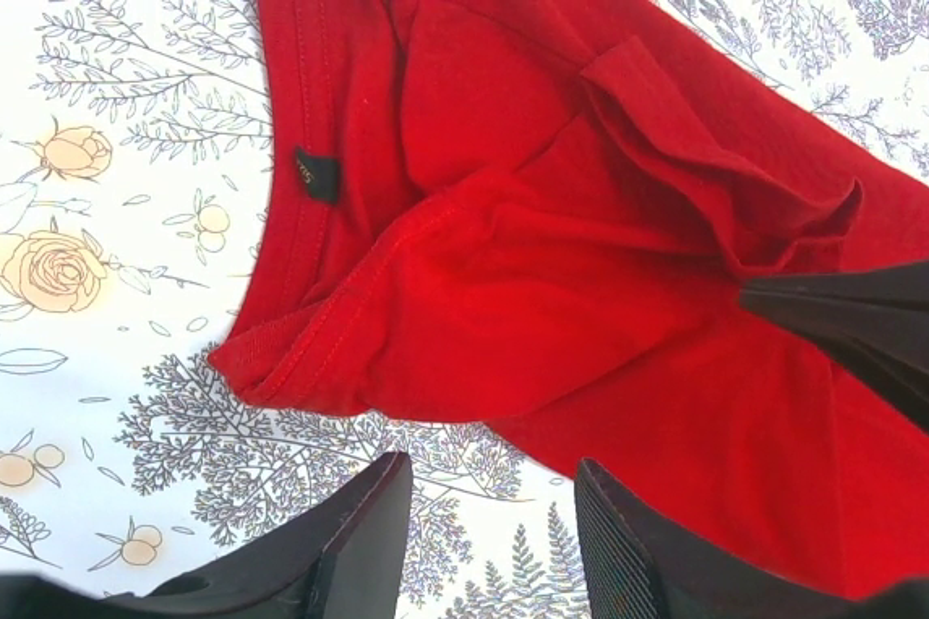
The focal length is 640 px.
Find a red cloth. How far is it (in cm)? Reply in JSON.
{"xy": [568, 177], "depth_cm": 25.9}
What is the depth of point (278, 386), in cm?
19.0
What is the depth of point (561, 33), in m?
0.245
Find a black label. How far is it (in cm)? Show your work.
Pixel: (320, 170)
Edge pixels: (317, 156), (317, 200)
Apparent span = 200 - 156 = 44 px
True span: about 1.5 cm
Distance from the camera = focal length * true span / apparent span = 640 * 1.5 / 44 = 21.8 cm
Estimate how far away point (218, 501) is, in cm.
23.2
